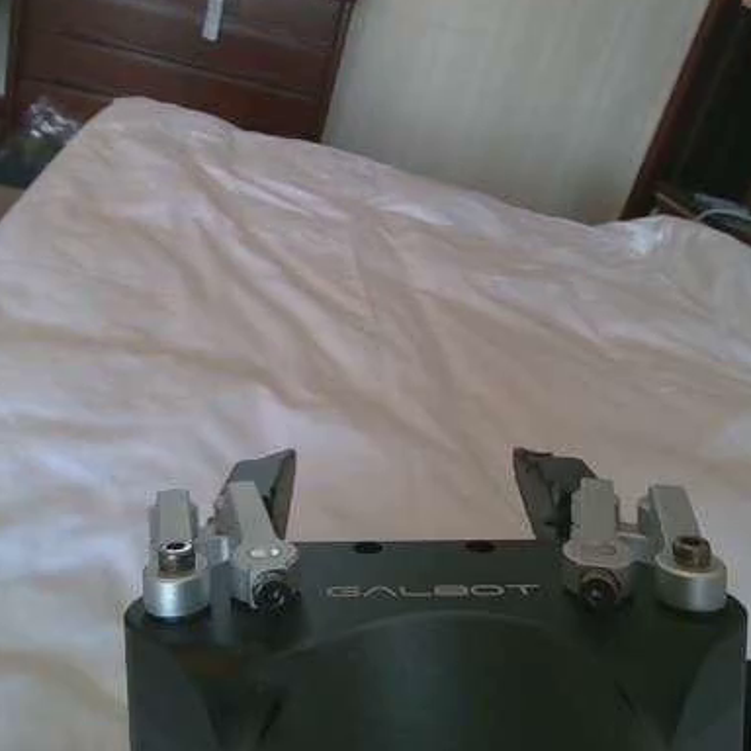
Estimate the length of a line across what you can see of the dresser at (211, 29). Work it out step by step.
True span ≈ 115.0 cm
Edges: (15, 13), (342, 41)
Span in pixels = sqrt((342 - 15)^2 + (41 - 13)^2) = 328 px
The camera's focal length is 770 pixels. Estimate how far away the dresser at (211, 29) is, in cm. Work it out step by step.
Distance from the camera = focal length * true span / span in pixels = 770 * 115.0 / 328 = 270.0 cm
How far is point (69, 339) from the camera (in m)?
0.650
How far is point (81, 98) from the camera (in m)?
2.793
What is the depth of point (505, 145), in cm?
353.5
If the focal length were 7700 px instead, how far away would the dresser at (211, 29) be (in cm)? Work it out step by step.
Distance from the camera = focal length * true span / span in pixels = 7700 * 115.0 / 328 = 2699.7 cm
